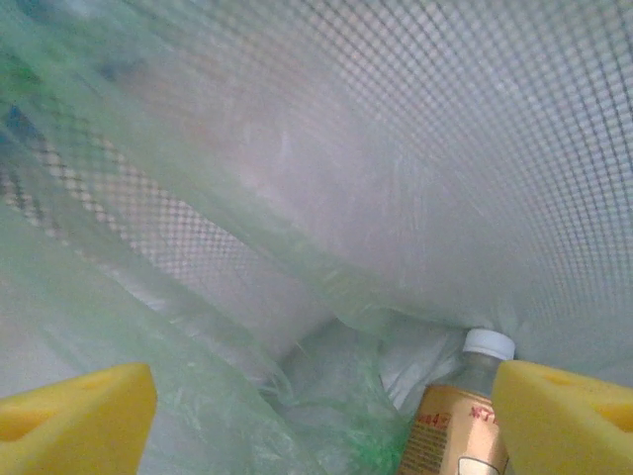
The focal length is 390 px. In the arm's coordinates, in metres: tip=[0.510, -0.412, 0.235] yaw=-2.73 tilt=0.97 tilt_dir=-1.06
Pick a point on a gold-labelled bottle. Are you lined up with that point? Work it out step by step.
Gold-labelled bottle: pixel (453, 437)
Spot straight below the gripper: (364, 429)
Offset right in the image ≈ 0.049 m
Offset up in the image ≈ -0.007 m
Image right, in the arm's axes = (cos(yaw), sin(yaw)) = (cos(-2.73), sin(-2.73)) = (-0.916, -0.400)
Image up, in the arm's axes = (-sin(yaw), cos(yaw)) = (0.400, -0.916)
Move = offset right · image right + offset up · image up = 0.049 · (-0.916, -0.400) + (-0.007) · (0.400, -0.916) = (-0.048, -0.013) m
Goal = tip + move = (0.510, -0.412) + (-0.048, -0.013) = (0.462, -0.425) m
Distance to move = √((-0.048)² + (-0.013)²) = 0.050 m
Lined up (within 0.02 m)? 0.050 ≥ 0.02, so no
